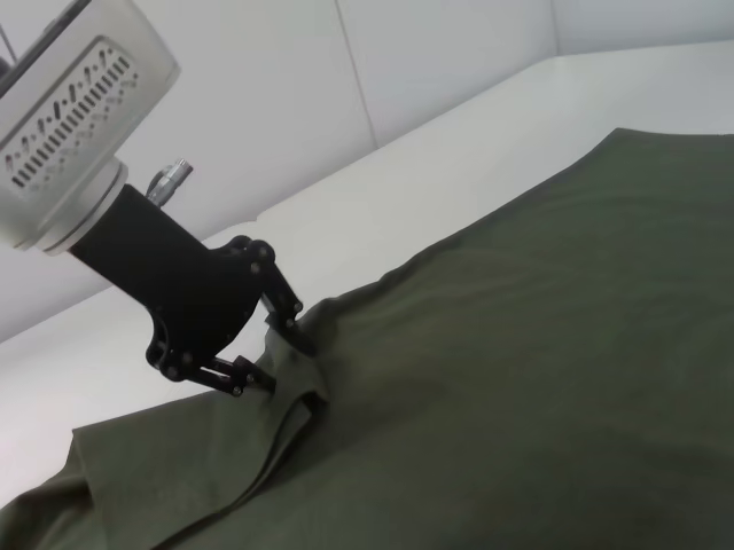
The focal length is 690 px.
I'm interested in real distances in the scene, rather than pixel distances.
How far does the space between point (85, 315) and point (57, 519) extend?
32.9cm

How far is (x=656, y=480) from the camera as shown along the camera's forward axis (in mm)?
300

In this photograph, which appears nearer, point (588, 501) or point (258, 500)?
point (588, 501)

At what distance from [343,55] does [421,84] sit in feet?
0.450

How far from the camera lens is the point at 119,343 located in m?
0.606

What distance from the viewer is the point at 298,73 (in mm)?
856

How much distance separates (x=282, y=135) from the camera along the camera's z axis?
33.84 inches

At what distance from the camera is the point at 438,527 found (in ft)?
1.024

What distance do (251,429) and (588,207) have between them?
12.90 inches

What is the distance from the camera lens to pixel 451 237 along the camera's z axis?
1.946ft

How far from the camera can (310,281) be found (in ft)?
1.984

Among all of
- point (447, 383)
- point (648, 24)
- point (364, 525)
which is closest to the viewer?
point (364, 525)

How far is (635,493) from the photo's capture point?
298mm

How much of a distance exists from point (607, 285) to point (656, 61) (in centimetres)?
58.4

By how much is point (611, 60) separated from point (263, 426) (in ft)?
2.641

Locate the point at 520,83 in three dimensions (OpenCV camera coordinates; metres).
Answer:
(0.215, -0.286, 1.026)

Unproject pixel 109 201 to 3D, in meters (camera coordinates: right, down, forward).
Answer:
(-0.119, -0.035, 0.316)

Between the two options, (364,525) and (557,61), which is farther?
(557,61)

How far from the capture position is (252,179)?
2.778 ft

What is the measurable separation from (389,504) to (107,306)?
18.13 inches

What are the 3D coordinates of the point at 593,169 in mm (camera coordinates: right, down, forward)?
(201, -100, 640)

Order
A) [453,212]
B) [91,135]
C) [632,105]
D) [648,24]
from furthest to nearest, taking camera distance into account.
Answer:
1. [648,24]
2. [632,105]
3. [453,212]
4. [91,135]

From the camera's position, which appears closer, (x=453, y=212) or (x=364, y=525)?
(x=364, y=525)
